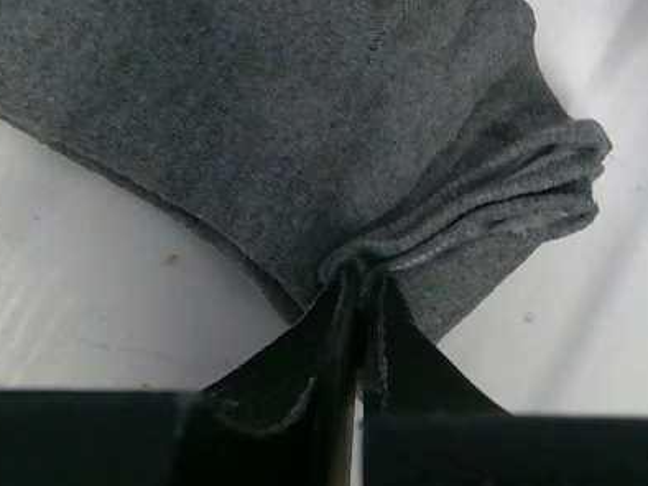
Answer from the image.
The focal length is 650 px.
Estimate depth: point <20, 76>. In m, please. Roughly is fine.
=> Point <20, 76> sits about 0.12 meters away.
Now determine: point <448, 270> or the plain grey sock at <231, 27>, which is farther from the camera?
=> Point <448, 270> is the farther one.
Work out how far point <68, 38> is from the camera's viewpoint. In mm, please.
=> Close to 118 millimeters.
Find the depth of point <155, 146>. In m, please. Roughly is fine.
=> About 0.13 meters.
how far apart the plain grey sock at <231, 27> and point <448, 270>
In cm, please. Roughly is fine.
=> It's about 7 centimeters.
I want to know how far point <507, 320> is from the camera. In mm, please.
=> Approximately 180 millimeters.
